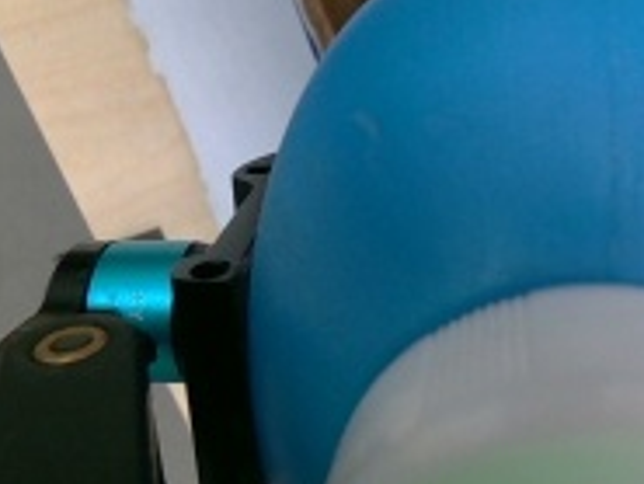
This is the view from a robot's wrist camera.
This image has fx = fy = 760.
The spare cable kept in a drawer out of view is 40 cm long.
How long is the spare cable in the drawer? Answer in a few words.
40 cm long
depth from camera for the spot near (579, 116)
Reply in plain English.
The spot near (579, 116) sits 7.4 centimeters from the camera.
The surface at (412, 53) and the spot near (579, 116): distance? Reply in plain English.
Between the surface at (412, 53) and the spot near (579, 116), the distance is 2.0 centimeters.
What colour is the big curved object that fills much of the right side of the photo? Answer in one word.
Blue
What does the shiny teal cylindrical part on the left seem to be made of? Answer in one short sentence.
It seems to be made of metal.
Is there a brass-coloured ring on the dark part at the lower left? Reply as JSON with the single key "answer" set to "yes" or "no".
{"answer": "yes"}
